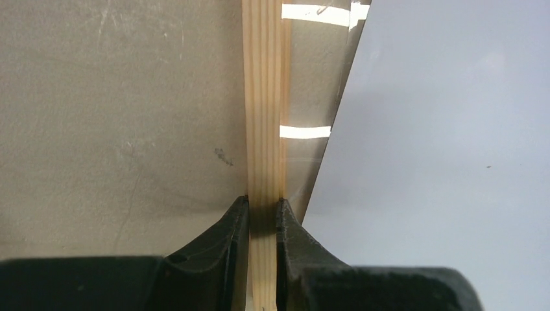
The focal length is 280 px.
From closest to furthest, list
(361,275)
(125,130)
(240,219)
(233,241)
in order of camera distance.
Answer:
(361,275)
(233,241)
(240,219)
(125,130)

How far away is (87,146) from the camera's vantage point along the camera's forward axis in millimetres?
130

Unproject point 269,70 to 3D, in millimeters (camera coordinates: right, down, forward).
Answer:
(-4, -36, 114)

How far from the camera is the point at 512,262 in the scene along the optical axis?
21.5cm

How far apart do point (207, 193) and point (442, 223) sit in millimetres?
153

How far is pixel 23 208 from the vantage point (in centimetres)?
13.8

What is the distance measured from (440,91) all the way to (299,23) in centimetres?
8.3

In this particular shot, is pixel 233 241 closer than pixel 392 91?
Yes

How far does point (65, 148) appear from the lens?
0.13m

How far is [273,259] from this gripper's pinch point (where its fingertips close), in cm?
3.2

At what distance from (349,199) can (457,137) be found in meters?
0.07

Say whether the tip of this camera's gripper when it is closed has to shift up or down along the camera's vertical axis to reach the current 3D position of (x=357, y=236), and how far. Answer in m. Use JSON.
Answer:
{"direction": "down", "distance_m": 0.026}

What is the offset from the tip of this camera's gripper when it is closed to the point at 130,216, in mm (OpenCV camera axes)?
(-72, 7, 1)

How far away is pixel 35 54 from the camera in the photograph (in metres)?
0.11

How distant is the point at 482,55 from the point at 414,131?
0.05 meters

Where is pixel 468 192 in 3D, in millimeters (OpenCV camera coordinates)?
(122, 22, 178)

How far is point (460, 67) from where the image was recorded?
141 mm

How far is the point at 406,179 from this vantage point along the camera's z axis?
0.540ft

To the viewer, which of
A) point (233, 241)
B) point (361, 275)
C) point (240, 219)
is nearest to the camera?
point (361, 275)

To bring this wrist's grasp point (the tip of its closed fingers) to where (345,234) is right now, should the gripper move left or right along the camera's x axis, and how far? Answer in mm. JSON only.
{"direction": "right", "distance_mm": 49}

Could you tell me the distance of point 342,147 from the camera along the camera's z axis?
0.15 meters

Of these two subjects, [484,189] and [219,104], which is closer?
[219,104]

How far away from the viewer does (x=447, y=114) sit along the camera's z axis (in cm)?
15.2

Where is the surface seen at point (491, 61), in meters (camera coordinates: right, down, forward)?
(0.110, -0.050, 0.143)

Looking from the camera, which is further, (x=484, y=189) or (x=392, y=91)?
(x=484, y=189)

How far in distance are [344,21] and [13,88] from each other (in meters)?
0.14

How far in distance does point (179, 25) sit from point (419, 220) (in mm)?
176
